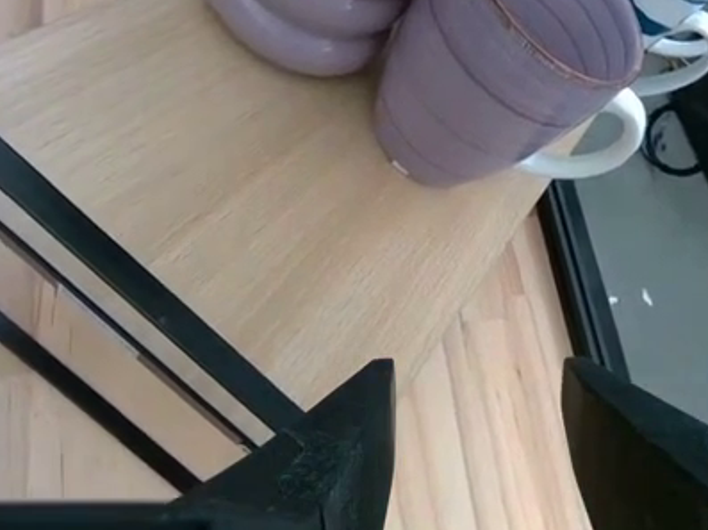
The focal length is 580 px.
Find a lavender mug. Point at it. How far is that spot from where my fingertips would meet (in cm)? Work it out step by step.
Where the fingertips would meet: pixel (488, 379), depth ≈ 10.9 cm
Lavender mug: pixel (516, 45), depth ≈ 19.5 cm
Forward = object depth - fingertip depth = 19.5 - 10.9 = 8.6 cm
Right of the fingertips ≈ 1.8 cm
Down from the fingertips ≈ -9.8 cm
Total distance = √(forward² + right² + down²) = √(8.6² + 1.8² + (-9.8)²) = 13.2 cm
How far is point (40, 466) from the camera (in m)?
0.286
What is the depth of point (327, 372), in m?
0.226
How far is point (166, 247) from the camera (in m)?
0.210
